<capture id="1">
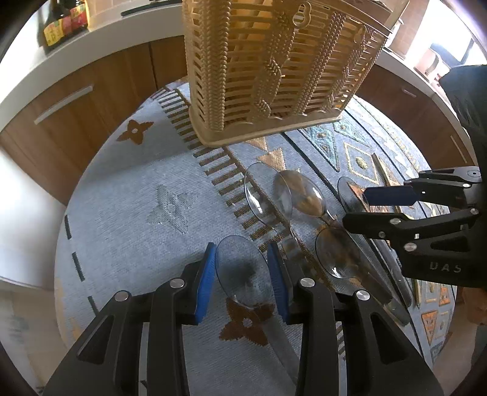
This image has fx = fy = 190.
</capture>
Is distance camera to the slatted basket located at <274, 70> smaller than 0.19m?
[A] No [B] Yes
B
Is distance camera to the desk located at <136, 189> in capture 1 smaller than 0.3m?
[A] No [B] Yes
B
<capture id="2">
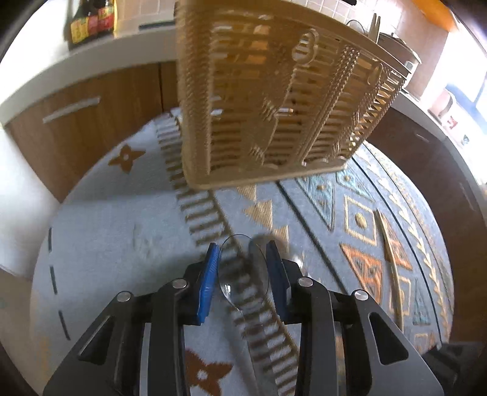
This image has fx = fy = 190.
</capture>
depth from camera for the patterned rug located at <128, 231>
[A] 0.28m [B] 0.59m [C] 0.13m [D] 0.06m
C
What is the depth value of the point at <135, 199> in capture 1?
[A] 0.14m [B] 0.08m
A
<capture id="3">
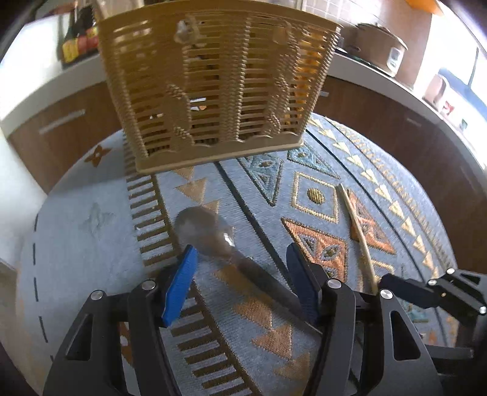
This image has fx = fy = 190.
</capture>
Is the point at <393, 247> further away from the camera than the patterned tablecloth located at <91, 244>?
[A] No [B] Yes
B
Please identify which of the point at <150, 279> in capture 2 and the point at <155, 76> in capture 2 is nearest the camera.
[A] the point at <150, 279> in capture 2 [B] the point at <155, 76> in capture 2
A
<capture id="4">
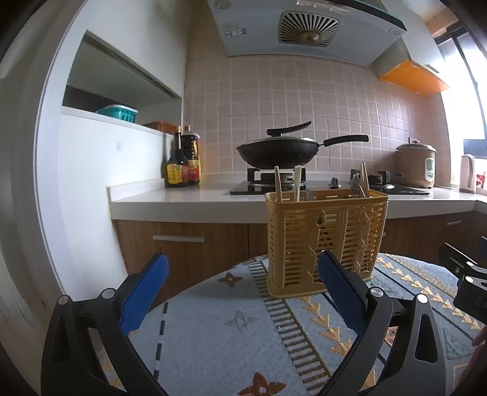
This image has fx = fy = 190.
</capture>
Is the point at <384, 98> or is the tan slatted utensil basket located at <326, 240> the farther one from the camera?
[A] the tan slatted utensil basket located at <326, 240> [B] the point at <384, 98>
B
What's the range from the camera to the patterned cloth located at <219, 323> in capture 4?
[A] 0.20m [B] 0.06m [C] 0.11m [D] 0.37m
A
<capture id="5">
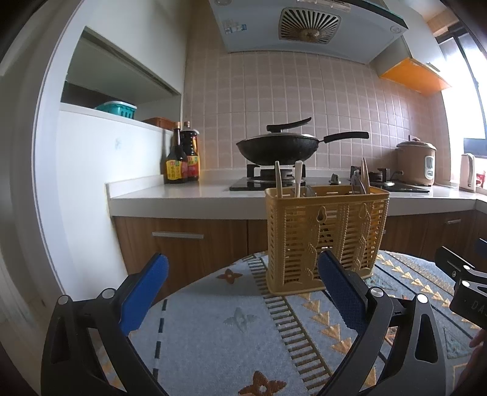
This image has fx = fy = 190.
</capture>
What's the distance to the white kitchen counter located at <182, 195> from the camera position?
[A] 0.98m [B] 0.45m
B
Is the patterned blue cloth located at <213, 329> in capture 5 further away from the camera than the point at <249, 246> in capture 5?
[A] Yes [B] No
B
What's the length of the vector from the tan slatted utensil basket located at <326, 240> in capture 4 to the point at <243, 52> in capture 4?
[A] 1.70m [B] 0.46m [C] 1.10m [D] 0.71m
C
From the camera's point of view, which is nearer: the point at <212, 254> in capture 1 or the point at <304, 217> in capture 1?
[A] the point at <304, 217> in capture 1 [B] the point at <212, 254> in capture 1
B
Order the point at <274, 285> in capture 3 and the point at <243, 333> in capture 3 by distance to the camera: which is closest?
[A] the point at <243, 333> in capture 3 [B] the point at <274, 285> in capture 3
A
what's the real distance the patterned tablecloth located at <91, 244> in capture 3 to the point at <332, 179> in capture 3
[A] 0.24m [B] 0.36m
A
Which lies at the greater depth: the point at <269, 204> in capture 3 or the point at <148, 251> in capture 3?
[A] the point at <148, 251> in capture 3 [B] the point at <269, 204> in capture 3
B
